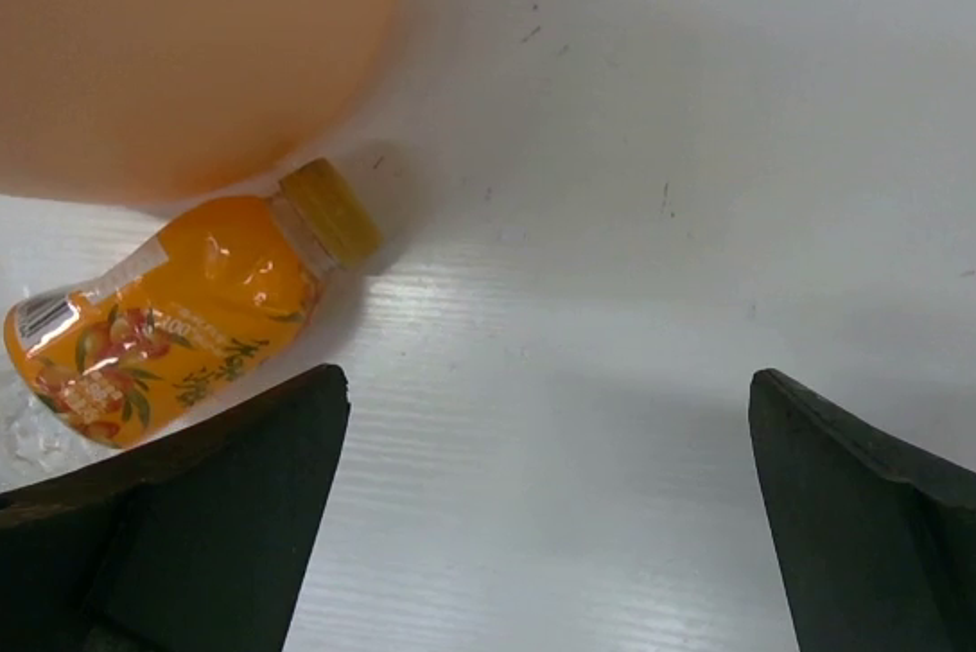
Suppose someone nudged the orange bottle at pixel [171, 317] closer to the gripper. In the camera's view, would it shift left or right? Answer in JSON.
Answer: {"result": "right"}
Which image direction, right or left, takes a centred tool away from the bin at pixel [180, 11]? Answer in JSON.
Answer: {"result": "right"}
